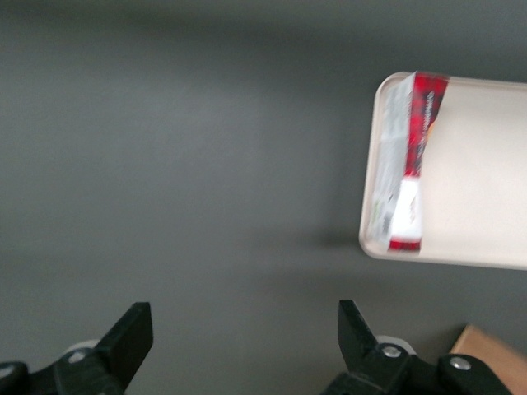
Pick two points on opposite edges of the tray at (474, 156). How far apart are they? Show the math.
Physical size ≈ 27.5 cm
Edge pixels: (442, 263), (456, 77)
Size in the image = √((456 - 442)² + (263 - 77)²) = 187 px
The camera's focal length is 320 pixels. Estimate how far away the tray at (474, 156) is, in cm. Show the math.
Distance = focal length · physical size / size in the image = 320 · 27.5 / 187 = 47.1 cm
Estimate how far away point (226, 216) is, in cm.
47.6
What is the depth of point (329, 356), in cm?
50.0
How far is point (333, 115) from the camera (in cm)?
46.3
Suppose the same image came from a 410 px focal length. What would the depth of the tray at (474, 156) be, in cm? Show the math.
Distance = focal length · physical size / size in the image = 410 · 27.5 / 187 = 60.3 cm
